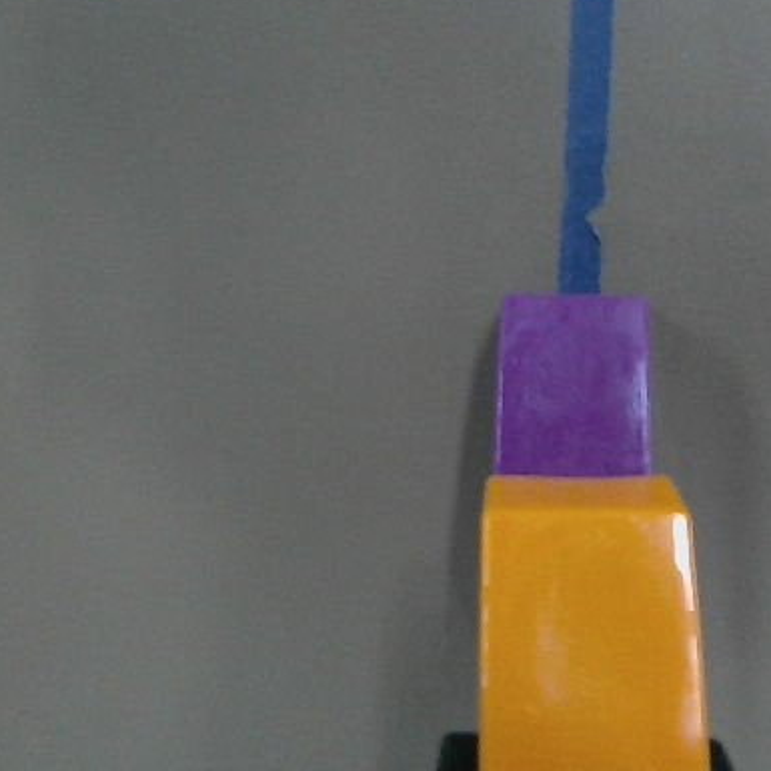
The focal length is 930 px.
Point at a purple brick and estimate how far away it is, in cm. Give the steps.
Position in the image: (573, 399)
Opposite edges: (497, 385), (647, 385)
Size in pixels = 647 - 497 = 150 px
True size ≈ 3.0 cm
Depth = focal length × true size / size in pixels = 930 × 3.0 / 150 = 18.6 cm
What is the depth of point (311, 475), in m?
0.222
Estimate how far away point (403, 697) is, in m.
0.219
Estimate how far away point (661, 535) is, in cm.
14.1
